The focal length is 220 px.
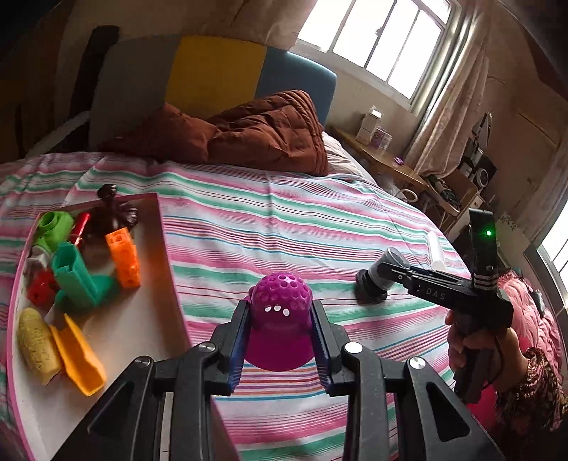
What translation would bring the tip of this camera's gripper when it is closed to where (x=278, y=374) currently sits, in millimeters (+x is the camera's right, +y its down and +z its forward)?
(0, 77, 39)

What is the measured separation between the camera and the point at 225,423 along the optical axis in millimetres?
122

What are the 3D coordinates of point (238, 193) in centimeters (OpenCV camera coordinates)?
(-6.9, -9.1, 35.4)

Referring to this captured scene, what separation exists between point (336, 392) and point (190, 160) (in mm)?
410

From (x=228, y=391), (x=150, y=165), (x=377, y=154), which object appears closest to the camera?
(x=228, y=391)

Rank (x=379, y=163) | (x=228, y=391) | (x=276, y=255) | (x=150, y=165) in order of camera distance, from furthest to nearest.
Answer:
1. (x=379, y=163)
2. (x=150, y=165)
3. (x=276, y=255)
4. (x=228, y=391)

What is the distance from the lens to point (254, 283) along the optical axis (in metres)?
0.235

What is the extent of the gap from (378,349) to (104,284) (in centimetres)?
30.6

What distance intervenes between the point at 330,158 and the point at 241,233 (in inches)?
18.38

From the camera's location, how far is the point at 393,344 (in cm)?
23.4

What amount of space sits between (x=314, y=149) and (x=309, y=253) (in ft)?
1.036

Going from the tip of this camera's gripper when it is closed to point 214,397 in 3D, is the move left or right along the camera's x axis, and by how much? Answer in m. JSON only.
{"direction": "left", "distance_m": 0.050}

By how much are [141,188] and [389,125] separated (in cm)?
162.9

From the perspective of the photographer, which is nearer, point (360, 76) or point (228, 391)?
point (228, 391)

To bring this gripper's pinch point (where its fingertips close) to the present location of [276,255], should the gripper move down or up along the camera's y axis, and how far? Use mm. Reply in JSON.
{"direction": "up", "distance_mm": 25}

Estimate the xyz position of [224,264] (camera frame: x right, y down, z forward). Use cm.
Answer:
(-6.1, 1.9, 24.1)

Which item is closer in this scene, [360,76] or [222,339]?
[222,339]

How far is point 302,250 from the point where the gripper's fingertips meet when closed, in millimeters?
185

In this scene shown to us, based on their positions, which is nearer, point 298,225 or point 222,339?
point 222,339

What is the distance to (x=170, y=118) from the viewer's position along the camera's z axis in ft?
1.001

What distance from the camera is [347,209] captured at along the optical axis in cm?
44.8

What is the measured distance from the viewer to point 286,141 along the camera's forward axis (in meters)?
0.471

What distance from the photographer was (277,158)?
1.426ft

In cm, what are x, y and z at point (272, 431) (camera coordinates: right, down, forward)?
(-0.6, 14.6, 12.8)

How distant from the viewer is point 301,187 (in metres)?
0.429

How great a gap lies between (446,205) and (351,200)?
1452 mm

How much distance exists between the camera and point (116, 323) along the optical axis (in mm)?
144
